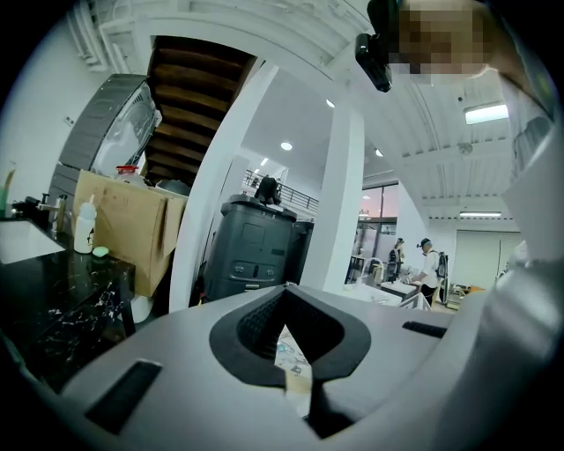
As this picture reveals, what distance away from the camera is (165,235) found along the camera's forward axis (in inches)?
16.97

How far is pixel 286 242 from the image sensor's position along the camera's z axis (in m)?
1.037

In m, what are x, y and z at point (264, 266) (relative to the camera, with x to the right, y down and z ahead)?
(-0.129, 0.318, 0.917)

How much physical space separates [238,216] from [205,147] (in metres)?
1.653

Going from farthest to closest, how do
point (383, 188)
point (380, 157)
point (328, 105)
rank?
point (383, 188), point (380, 157), point (328, 105)

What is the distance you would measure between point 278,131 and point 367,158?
13.304 ft

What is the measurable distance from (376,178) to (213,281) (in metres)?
7.332

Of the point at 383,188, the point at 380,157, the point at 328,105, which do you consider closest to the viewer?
the point at 328,105

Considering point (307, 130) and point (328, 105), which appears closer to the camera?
point (328, 105)

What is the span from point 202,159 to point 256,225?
172.0 cm

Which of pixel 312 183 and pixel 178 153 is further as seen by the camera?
pixel 312 183

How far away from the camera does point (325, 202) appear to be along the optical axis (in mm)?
977

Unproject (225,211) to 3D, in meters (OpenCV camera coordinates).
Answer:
(-0.403, -0.072, 0.883)

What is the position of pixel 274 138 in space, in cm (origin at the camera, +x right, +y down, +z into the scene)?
(-37.5, -373.0, 536.8)

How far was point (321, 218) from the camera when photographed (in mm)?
972

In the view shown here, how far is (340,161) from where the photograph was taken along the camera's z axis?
3.037 ft

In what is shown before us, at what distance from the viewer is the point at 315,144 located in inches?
208.77

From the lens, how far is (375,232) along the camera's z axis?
544.3 centimetres

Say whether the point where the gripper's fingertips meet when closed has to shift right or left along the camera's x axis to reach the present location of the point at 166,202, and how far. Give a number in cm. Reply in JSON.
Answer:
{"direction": "left", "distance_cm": 46.5}

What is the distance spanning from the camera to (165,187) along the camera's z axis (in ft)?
3.578

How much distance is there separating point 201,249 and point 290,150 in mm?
6116

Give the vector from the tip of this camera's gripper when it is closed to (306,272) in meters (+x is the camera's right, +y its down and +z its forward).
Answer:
(0.165, 0.324, 0.836)

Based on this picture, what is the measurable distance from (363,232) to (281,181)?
502.0 cm

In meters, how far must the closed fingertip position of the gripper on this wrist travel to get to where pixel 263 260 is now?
0.846

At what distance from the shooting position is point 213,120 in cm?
140.1

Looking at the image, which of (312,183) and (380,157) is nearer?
(380,157)

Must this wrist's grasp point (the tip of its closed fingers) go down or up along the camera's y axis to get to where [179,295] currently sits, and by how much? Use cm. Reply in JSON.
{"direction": "down", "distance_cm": 36.7}
